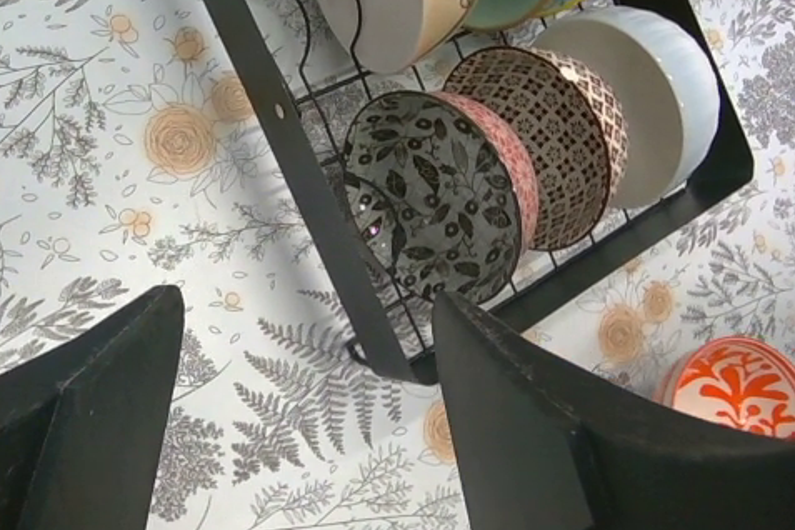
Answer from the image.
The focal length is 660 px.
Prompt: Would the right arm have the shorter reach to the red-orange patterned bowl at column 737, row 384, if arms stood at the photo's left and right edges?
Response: yes

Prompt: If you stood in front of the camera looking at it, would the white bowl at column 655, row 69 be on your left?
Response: yes

